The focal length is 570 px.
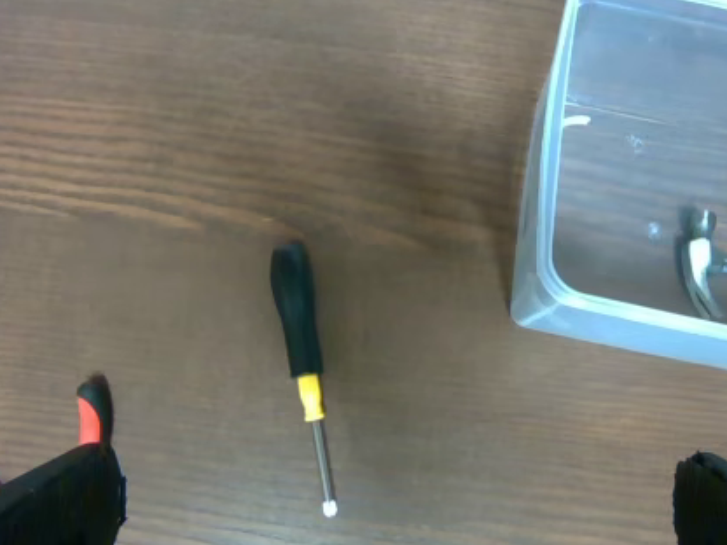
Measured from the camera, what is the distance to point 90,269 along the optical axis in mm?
341

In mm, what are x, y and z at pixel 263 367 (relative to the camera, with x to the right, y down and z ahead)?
(-56, 54, 323)

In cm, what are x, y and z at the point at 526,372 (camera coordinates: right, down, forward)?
(9.5, 5.8, 32.3)

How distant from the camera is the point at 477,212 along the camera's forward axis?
1.163 ft

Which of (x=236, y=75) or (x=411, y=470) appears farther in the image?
(x=236, y=75)

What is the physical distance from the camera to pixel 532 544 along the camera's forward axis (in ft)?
0.97

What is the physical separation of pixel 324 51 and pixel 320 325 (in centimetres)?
19.1

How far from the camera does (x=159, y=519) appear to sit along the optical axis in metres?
0.30

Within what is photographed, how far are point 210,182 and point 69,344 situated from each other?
124 mm

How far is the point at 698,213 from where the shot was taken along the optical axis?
351 mm

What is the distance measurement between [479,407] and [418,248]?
101 mm

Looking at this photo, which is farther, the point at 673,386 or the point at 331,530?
the point at 673,386

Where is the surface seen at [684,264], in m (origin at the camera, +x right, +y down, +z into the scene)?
(0.198, -0.005, 0.337)

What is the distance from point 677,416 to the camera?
0.32m

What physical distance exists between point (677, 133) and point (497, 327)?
18.6 centimetres

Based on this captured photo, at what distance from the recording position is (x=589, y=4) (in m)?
0.30

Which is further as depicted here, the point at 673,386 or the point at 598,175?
the point at 598,175

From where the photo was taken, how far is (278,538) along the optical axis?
0.30 metres

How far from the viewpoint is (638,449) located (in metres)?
0.31

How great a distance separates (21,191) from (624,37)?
1.213ft

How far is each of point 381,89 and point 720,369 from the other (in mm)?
276

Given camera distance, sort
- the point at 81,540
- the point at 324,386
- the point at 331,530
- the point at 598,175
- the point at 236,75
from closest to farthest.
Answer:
the point at 81,540 < the point at 331,530 < the point at 324,386 < the point at 598,175 < the point at 236,75

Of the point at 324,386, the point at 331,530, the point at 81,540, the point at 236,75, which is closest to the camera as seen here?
the point at 81,540
